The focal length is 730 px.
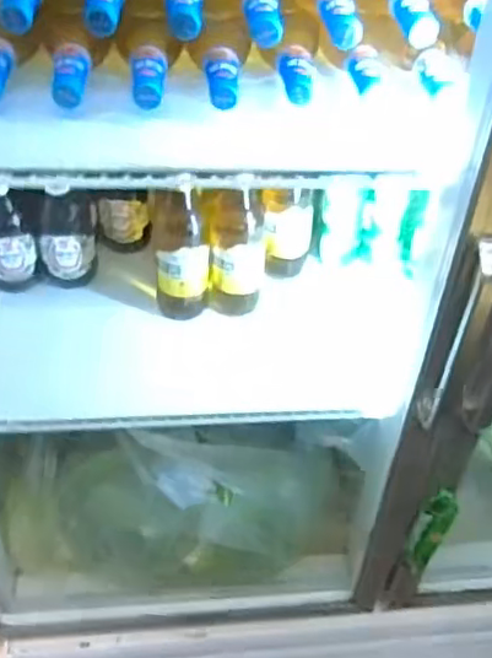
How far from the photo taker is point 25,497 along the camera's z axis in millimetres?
1092

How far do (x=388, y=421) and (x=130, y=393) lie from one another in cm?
33.7

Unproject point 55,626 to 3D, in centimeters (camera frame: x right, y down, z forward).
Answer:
(-27.0, 42.5, 104.8)

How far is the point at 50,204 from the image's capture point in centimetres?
95.7

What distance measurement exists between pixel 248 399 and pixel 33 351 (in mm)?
287

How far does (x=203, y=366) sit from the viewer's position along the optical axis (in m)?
0.992

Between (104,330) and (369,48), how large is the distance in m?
0.496

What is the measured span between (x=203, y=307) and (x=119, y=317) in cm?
11.5

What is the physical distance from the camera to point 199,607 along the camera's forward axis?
1079 mm

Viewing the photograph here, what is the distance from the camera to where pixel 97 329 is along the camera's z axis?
99.6 centimetres

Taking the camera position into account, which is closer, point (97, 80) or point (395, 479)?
point (97, 80)

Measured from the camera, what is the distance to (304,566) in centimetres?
108.4

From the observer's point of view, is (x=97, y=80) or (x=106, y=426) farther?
(x=106, y=426)

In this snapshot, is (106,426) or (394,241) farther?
(394,241)

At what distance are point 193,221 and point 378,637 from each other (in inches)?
32.20

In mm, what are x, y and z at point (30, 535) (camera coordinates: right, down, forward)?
(-320, 308, 1097)

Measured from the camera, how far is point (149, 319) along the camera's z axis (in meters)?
1.012

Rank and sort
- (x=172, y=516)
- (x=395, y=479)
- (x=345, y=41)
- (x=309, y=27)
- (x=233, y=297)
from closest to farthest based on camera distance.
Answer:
(x=345, y=41) → (x=309, y=27) → (x=395, y=479) → (x=172, y=516) → (x=233, y=297)

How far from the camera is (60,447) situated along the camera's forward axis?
108.1cm

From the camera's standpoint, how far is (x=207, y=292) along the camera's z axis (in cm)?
102.9

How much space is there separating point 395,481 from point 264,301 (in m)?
0.328

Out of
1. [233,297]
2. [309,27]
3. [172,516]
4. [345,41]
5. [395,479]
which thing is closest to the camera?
[345,41]

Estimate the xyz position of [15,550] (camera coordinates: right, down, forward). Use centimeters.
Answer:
(-34.1, 32.9, 109.6)
